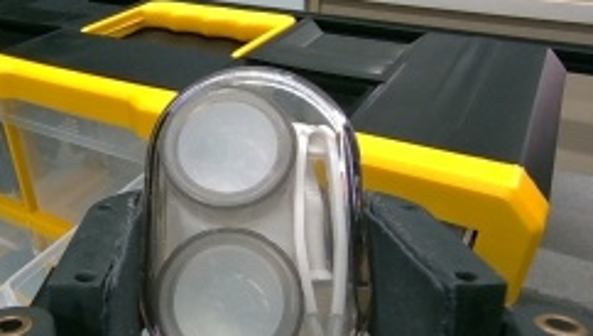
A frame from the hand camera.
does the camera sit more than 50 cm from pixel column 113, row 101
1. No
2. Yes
1.
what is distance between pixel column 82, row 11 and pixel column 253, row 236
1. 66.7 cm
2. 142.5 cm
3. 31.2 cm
3.
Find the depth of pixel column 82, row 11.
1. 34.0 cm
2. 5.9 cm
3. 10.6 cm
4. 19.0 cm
1.
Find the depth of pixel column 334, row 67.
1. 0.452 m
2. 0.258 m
2.
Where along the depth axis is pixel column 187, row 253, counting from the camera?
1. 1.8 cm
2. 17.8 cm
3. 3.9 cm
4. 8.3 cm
4.
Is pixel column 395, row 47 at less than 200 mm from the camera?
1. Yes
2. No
2.
